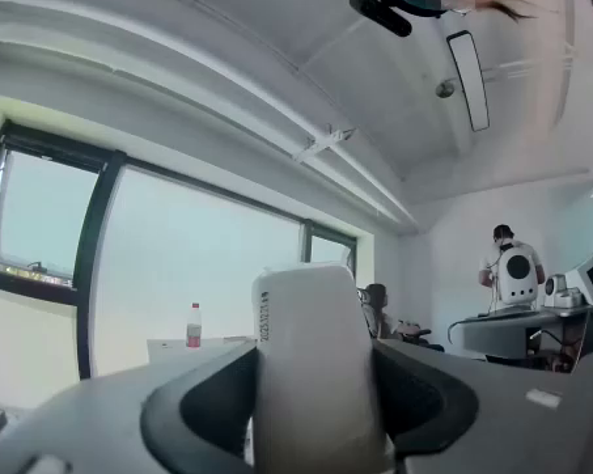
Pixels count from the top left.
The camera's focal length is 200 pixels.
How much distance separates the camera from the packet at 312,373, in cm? 8.6
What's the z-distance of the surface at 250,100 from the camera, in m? 0.966
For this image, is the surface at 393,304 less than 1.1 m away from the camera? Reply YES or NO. NO
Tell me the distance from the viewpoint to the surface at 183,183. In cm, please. 128.3
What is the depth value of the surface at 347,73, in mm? 1793
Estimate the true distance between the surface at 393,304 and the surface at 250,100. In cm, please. 298.2
